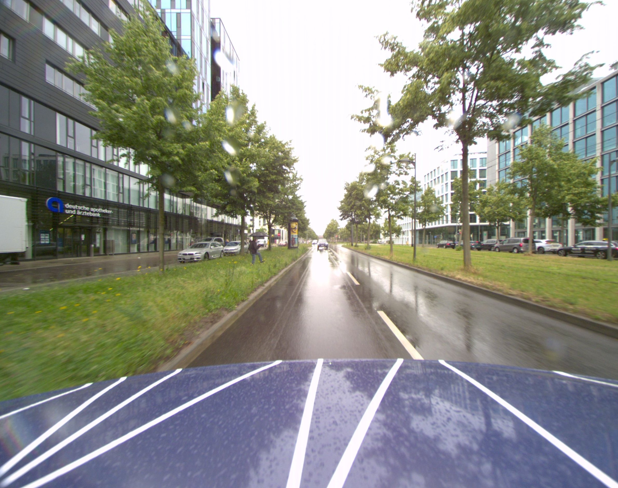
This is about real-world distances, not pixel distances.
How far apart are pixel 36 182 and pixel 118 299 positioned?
60.7 feet

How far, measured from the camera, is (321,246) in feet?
131

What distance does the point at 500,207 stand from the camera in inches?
1381

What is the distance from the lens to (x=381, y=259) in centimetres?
1745

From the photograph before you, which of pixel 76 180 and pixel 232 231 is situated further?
pixel 232 231

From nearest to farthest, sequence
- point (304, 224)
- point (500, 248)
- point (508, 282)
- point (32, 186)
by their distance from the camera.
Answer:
point (508, 282) < point (32, 186) < point (500, 248) < point (304, 224)

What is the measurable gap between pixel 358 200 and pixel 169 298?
24.0 m

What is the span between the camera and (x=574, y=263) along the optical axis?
14307mm

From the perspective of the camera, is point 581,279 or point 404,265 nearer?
point 581,279

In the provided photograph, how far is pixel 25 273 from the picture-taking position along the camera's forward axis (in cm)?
1236

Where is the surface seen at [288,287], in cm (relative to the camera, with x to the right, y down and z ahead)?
(-69, 154, 836)

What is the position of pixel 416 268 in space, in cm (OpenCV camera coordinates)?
(543, 122, 1156)

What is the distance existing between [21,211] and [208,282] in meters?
11.2

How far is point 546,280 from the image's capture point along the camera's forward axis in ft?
27.4

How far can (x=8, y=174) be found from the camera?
15.6m

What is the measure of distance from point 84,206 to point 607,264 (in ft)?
125

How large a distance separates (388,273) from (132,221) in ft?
85.5

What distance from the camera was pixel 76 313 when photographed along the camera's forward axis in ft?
15.2

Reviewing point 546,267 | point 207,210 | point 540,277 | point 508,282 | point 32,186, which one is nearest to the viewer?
point 508,282

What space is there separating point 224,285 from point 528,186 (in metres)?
23.5

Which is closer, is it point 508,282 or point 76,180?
point 508,282

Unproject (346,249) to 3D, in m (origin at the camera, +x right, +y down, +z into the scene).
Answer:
(6.86, 0.89, 41.57)

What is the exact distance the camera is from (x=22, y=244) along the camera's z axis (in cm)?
1187
